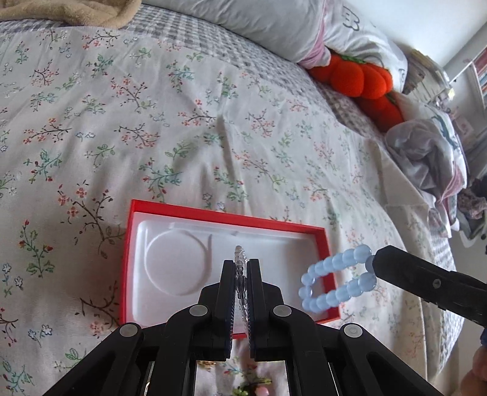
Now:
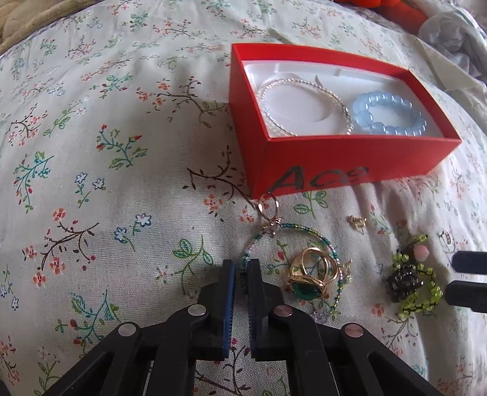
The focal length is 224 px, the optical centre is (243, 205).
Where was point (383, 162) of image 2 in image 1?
[237, 335]
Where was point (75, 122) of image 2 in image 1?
[6, 203]
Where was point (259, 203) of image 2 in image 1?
hidden
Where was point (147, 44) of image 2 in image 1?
[95, 104]
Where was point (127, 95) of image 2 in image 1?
[50, 191]
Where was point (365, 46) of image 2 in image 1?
[315, 151]
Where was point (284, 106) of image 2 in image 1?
[161, 273]
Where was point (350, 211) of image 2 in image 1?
hidden
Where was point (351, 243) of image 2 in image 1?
[197, 377]
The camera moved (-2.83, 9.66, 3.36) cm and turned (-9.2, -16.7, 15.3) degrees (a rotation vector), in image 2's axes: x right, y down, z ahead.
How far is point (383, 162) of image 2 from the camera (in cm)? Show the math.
In image 1: (237, 335)
Lens distortion: too large to triangulate
Depth by eye ≈ 12.5 cm
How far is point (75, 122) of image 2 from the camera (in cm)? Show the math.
In image 1: (6, 203)
Lens distortion: too large to triangulate
Depth by eye ≈ 14.0 cm
